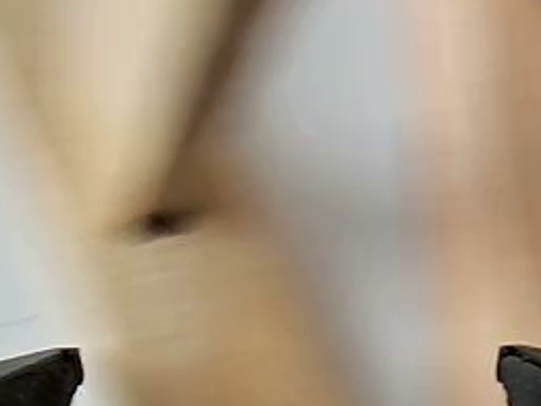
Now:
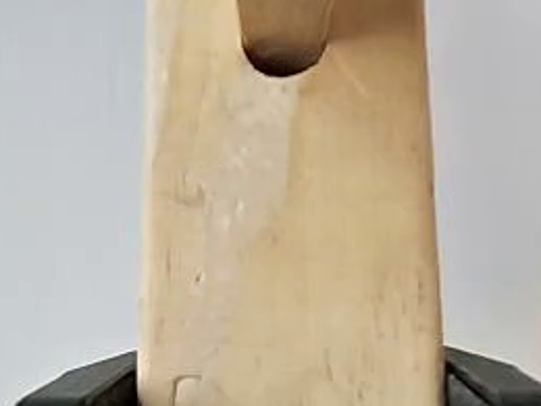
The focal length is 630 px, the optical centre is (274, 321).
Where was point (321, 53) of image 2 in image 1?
moved
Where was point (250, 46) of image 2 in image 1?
moved
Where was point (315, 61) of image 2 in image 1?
moved
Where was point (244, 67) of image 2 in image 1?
moved
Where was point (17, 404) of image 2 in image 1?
on the gripper
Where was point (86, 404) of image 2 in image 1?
on the gripper
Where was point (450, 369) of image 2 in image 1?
on the gripper
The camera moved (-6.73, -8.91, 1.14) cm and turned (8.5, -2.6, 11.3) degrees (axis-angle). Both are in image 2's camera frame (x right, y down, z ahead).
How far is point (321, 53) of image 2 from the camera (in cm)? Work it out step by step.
Same point in image 1: it moved, so can't triangulate
Depth by eye ≈ 8.8 cm
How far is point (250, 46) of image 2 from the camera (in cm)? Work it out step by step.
Same point in image 1: it moved, so can't triangulate
Depth by eye ≈ 8.7 cm
